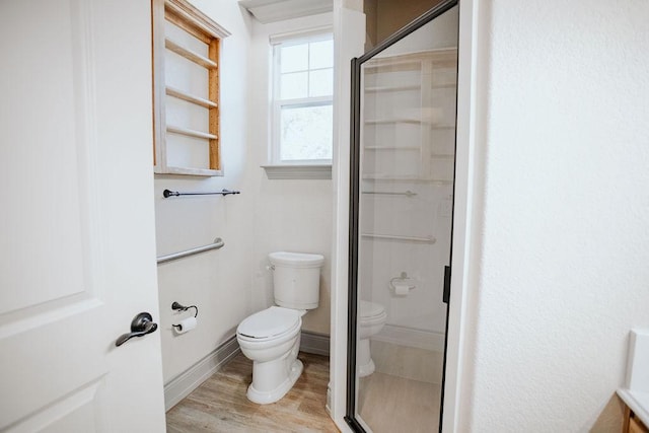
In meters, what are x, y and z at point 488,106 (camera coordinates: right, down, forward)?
(0.44, -0.29, 0.85)

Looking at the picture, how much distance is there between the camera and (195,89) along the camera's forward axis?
2.12 m

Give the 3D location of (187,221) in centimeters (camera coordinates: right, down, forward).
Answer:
(-88, 3, 205)

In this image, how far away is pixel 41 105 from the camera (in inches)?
26.8

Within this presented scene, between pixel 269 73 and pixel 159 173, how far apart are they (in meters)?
1.29

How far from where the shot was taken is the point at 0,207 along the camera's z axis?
2.05 ft

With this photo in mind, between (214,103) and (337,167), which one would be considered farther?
(214,103)

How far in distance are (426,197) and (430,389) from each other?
782 millimetres

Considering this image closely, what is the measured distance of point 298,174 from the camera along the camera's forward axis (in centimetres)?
253

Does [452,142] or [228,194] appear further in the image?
[228,194]

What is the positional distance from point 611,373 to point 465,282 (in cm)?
43

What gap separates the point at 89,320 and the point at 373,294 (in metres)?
1.24

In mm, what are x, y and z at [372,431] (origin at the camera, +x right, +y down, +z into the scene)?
(246, 1099, 1643)

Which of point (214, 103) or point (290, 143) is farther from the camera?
point (290, 143)

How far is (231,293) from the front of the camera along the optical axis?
2.49 m

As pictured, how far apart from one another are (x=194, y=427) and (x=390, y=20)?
2810mm

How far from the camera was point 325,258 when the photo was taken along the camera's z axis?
2.52m

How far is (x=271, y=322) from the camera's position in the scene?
210 centimetres

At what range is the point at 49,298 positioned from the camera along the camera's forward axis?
71 cm

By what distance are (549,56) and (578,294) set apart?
63 cm

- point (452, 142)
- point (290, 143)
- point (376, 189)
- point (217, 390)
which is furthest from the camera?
point (290, 143)

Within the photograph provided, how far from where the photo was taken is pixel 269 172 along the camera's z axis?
2613 millimetres

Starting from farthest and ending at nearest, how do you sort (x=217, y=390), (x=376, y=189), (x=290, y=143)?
(x=290, y=143), (x=217, y=390), (x=376, y=189)
